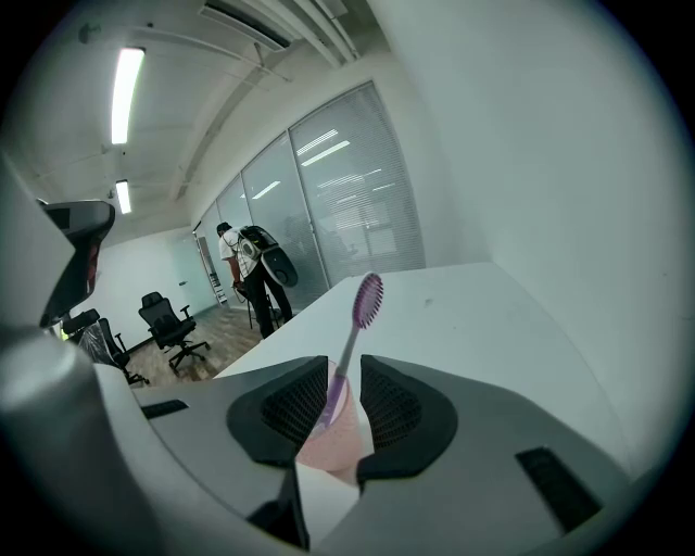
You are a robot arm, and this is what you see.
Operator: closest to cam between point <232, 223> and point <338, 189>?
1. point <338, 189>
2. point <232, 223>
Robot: 1
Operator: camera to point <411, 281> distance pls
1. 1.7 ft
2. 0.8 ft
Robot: 1
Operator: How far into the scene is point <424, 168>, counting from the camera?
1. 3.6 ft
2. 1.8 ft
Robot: 1
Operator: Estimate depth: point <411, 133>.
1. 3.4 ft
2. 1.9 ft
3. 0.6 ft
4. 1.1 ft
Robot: 1
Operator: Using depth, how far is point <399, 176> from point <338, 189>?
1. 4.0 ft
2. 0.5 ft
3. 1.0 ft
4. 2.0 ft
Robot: 4
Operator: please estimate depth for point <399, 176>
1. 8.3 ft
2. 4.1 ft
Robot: 2
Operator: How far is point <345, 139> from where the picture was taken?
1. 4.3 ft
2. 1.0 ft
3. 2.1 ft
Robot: 1
